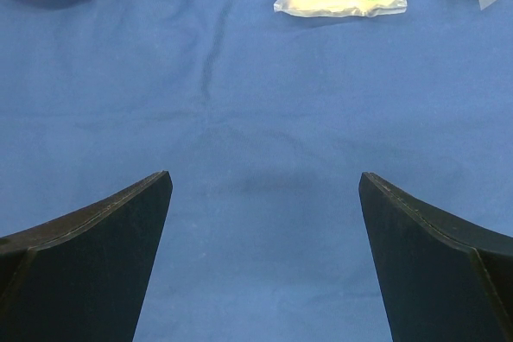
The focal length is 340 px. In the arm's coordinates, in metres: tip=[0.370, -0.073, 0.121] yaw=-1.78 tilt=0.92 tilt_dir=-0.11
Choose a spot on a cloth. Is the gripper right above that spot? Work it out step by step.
Cloth: pixel (164, 66)
Going straight down, the gripper lands at: (288, 170)
Error right in the picture ≈ -0.096 m
Error up in the picture ≈ 0.081 m
Picture right, in the arm's axes = (cos(yaw), sin(yaw)) = (cos(-1.78), sin(-1.78)) = (-0.208, -0.978)
Picture up, in the arm's axes = (-sin(yaw), cos(yaw)) = (0.978, -0.208)
Move = error right * picture right + error up * picture up = -0.096 * (-0.208, -0.978) + 0.081 * (0.978, -0.208) = (0.099, 0.077) m
New position = tip + move = (0.370, -0.073) + (0.099, 0.077) = (0.469, 0.004) m
Length of the move = sqrt(0.099^2 + 0.077^2) = 0.125 m
Lined up (within 0.02 m)? 0.125 >= 0.02, so no
